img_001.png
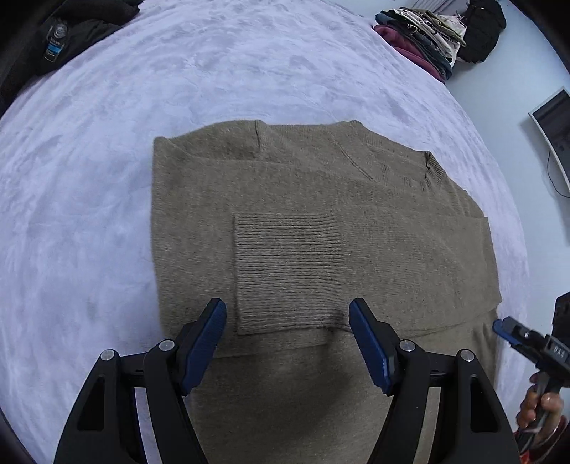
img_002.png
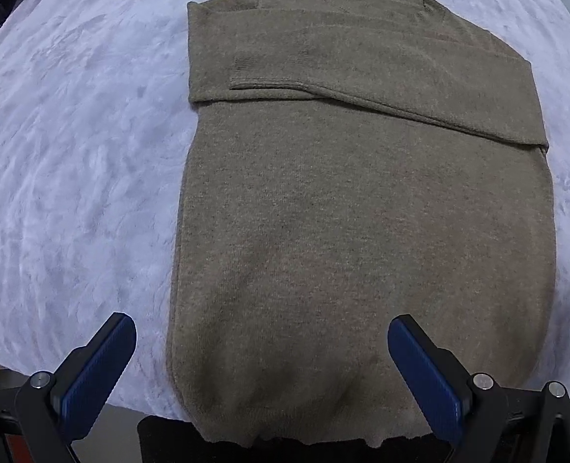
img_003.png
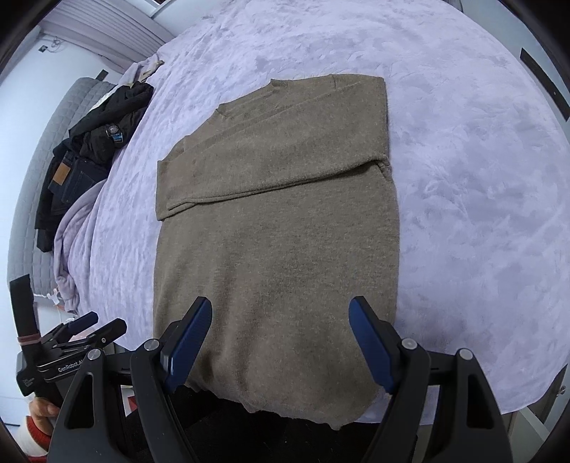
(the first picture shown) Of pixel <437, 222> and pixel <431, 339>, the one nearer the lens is pixel <431, 339>.
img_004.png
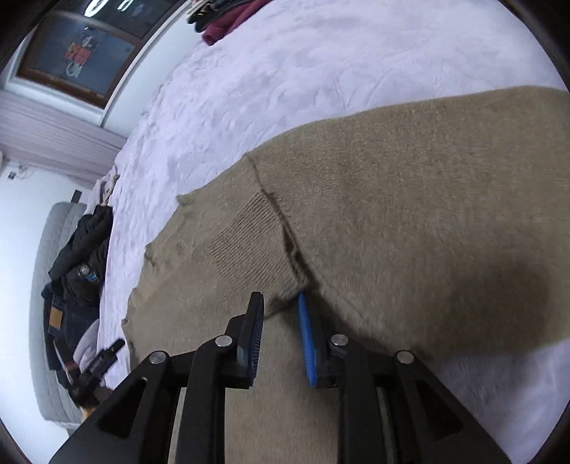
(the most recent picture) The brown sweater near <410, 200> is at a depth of 9.7 centimetres.
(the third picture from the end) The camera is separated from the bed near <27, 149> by 27.0 centimetres.
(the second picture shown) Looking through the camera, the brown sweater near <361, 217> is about 24.8 centimetres away.
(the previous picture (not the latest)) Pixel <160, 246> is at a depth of 38.4 centimetres.
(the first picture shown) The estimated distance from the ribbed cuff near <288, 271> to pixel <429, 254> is 15.6 centimetres.
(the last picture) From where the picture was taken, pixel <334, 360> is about 7.3 centimetres away.
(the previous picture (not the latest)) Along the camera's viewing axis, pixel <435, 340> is 16.0 centimetres out.
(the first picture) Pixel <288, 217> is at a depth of 16.1 centimetres.
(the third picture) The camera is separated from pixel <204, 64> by 48.2 centimetres.
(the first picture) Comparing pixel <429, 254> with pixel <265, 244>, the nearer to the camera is pixel <265, 244>.
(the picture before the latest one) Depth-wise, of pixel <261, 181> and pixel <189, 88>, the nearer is pixel <261, 181>.
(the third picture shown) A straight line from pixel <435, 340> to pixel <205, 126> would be 51.2 centimetres long.
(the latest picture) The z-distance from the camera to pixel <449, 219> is 8.2 centimetres.
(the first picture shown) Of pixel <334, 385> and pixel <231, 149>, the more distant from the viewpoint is pixel <231, 149>.
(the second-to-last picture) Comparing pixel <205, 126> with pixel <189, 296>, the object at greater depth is pixel <205, 126>.
